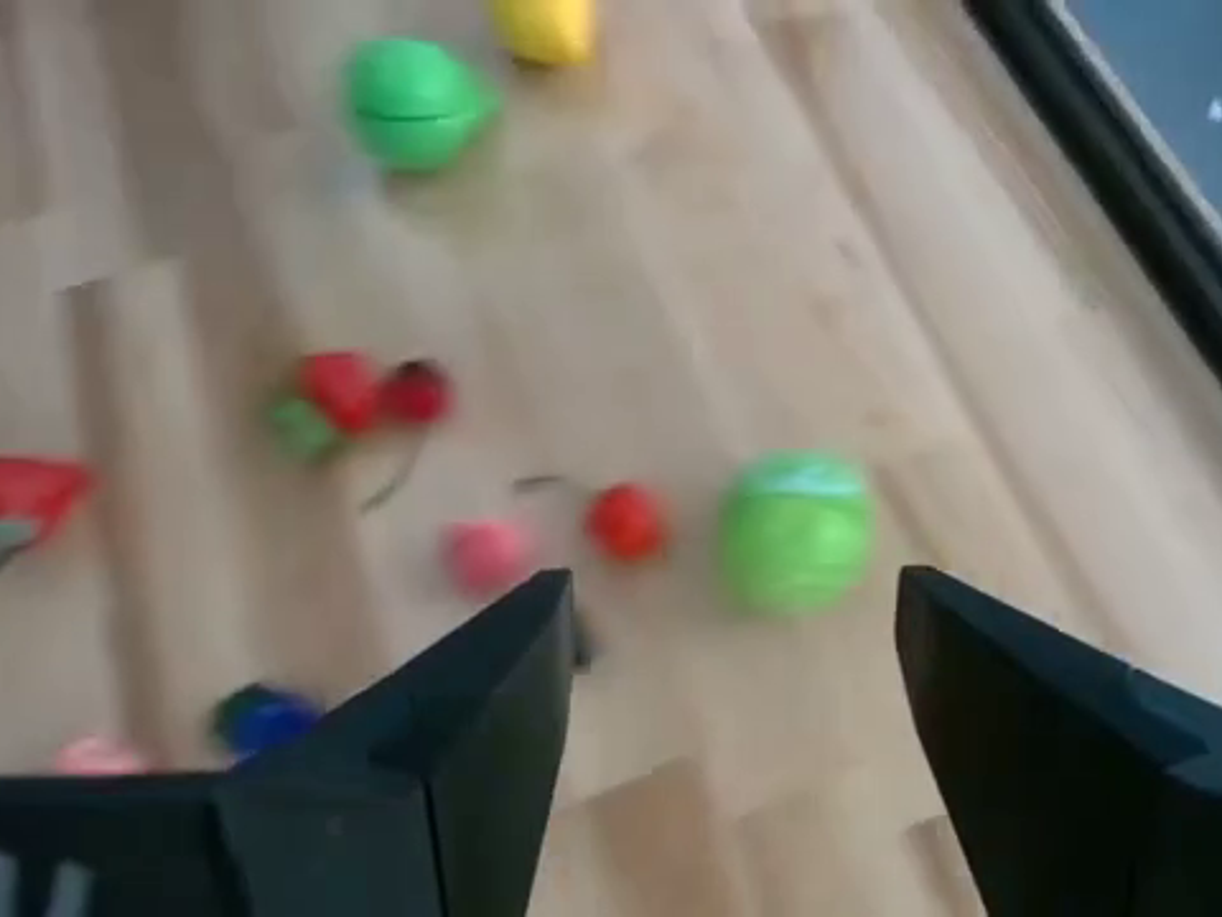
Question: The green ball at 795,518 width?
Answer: 4.6 centimeters

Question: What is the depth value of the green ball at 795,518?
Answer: 24.9 centimeters

